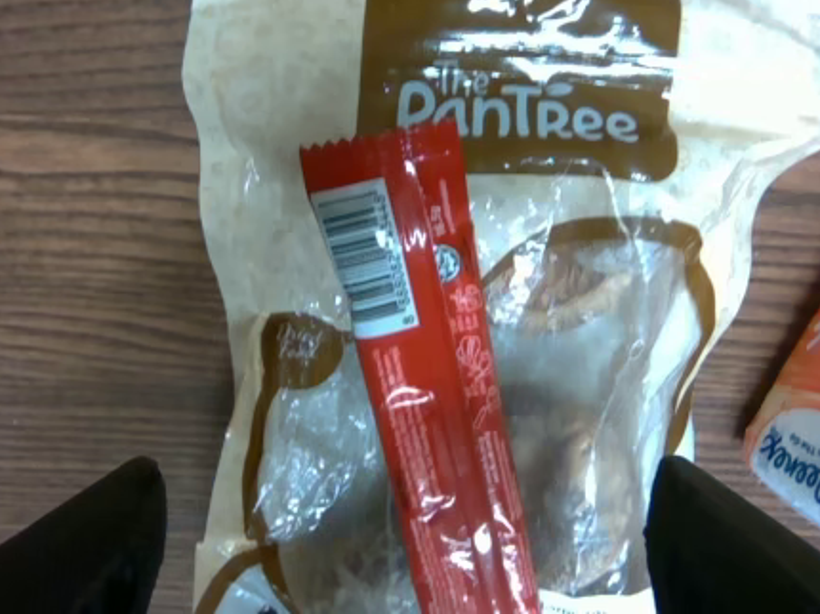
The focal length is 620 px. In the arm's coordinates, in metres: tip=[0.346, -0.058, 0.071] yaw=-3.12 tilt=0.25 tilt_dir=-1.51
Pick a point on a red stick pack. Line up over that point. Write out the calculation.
Red stick pack: pixel (422, 334)
Going straight down, the gripper lands at: (394, 384)
Offset right in the picture ≈ 0.005 m
Offset up in the picture ≈ 0.012 m
Picture right, in the arm's axes = (cos(yaw), sin(yaw)) = (cos(-3.12), sin(-3.12)) = (-1.000, -0.022)
Picture up, in the arm's axes = (-sin(yaw), cos(yaw)) = (0.022, -1.000)
Move = offset right × picture right + offset up × picture up = 0.005 × (-1.000, -0.022) + 0.012 × (0.022, -1.000) = (-0.005, -0.012) m
Goal = tip + move = (0.346, -0.058) + (-0.005, -0.012) = (0.341, -0.070) m
Distance to move = √((-0.005)² + (-0.012)²) = 0.013 m
Lined up to begin with (within 0.02 m)? 0.013 < 0.02, so yes
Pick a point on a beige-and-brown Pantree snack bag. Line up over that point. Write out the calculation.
Beige-and-brown Pantree snack bag: pixel (620, 52)
Going straight down, the gripper lands at: (394, 384)
Offset right in the picture ≈ 0.049 m
Offset up in the picture ≈ 0.073 m
Picture right, in the arm's axes = (cos(yaw), sin(yaw)) = (cos(-3.12), sin(-3.12)) = (-1.000, -0.022)
Picture up, in the arm's axes = (-sin(yaw), cos(yaw)) = (0.022, -1.000)
Move = offset right × picture right + offset up × picture up = 0.049 × (-1.000, -0.022) + 0.073 × (0.022, -1.000) = (-0.047, -0.074) m
Goal = tip + move = (0.346, -0.058) + (-0.047, -0.074) = (0.299, -0.132) m
Distance to move = √((-0.047)² + (-0.074)²) = 0.088 m
Lined up to begin with (within 0.02 m)? 0.088 ≥ 0.02, so no
